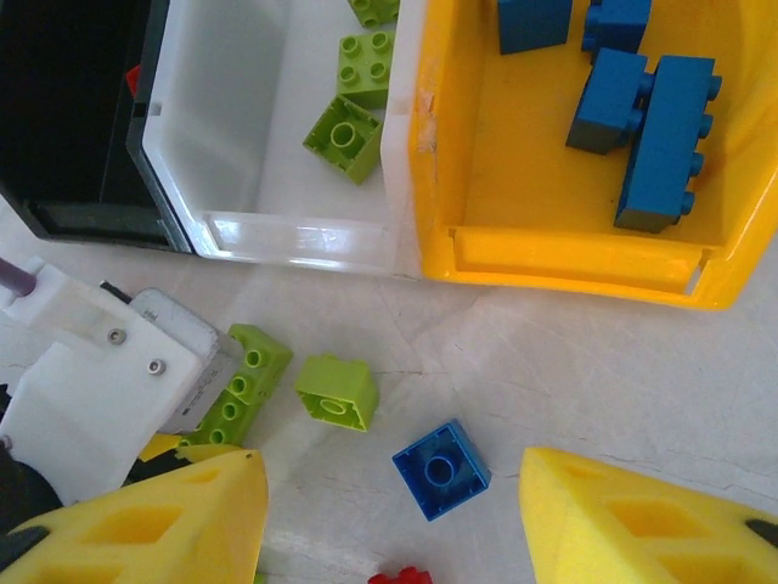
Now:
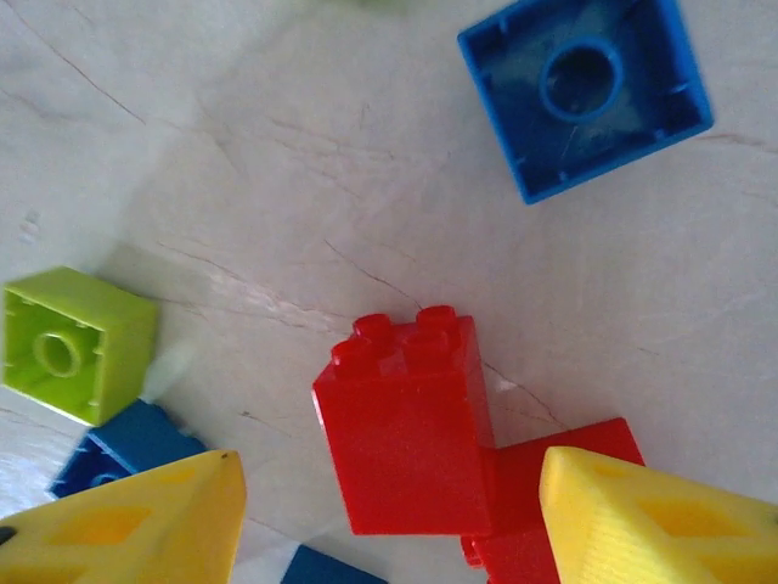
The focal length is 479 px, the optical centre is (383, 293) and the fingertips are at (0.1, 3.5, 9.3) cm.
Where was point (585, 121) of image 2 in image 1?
[444, 486]
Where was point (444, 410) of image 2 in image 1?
out of view
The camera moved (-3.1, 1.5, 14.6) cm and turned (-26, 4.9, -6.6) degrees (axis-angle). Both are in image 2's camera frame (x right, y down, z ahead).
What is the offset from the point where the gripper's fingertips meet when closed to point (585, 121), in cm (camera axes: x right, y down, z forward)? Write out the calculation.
Same point in image 1: (444, 486)
Lens distortion: small
With the camera's turn undone = (444, 486) rotated by (26, -4.9, 6.6) degrees = (391, 262)
Shift in x = 391 - 585 = -194 px
Pixels from centre = 391 - 383 = 8 px
Depth = (focal length * move right - pixels from centre * move ahead) / shift = (479 * (-3.1) - 8 * 14.6) / (-194) = (-1484.9 - 116.8) / (-194) = -1601.7 / (-194) = 8.3 cm
Right of the camera = (x - centre x) * depth / focal length = (585 - 383) * 8.3 / 479 = 3.5 cm
Down from the camera = (y - centre y) * depth / focal length = (121 - 293) * 8.3 / 479 = -3.0 cm
Offset = (right, down, depth) - fingertips = (3.5, -3.0, 8.3) - (0.1, 3.5, 9.3) = (3.4, -6.5, -1.0) cm
Is that point where the fingertips would close? no
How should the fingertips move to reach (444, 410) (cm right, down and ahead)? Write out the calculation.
Same point in image 1: out of view, so can't triangulate
Estimated depth: about 9.4 cm
Right of the camera = (x - centre x) * depth / focal length = (444 - 383) * 9.4 / 479 = 1.2 cm
Down from the camera = (y - centre y) * depth / focal length = (410 - 293) * 9.4 / 479 = 2.3 cm
Offset = (right, down, depth) - fingertips = (1.2, 2.3, 9.4) - (0.1, 3.5, 9.3) = (1.1, -1.2, 0.1) cm
Is that point where the fingertips would close? maybe
